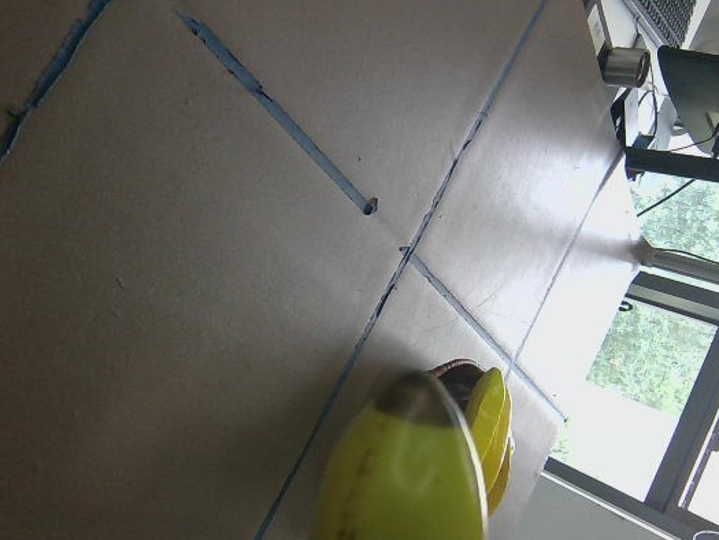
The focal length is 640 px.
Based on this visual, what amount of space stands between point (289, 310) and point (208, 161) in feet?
0.528

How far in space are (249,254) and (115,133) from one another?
0.479 feet

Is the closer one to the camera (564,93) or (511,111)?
(511,111)

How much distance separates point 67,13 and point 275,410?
0.362 m

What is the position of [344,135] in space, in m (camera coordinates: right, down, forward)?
(-0.013, -0.113, 0.535)

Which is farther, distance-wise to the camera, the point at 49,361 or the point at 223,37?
the point at 223,37

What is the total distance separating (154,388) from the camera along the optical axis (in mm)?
455

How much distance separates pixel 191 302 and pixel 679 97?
94.1 cm

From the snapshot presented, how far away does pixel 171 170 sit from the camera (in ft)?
1.364

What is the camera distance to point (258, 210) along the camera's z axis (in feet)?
1.588

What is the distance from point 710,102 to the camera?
1046 mm

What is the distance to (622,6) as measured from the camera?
1.150 metres

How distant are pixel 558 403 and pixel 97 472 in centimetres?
96.5

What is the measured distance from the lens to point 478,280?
31.85 inches

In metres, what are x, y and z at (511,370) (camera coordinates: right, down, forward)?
(0.233, 0.155, 0.988)

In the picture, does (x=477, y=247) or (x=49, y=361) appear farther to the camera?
(x=477, y=247)

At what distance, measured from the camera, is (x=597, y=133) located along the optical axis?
970mm

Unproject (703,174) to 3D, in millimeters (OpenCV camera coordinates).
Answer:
(607, -168, 1155)

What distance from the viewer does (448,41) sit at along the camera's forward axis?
0.610 metres

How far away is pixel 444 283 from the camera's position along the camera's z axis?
2.433 ft

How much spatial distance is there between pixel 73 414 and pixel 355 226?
0.287 meters

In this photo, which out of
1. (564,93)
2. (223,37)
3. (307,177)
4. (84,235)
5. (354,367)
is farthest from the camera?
(564,93)

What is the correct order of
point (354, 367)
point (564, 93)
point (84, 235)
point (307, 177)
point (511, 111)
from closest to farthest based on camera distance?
point (84, 235) < point (307, 177) < point (354, 367) < point (511, 111) < point (564, 93)
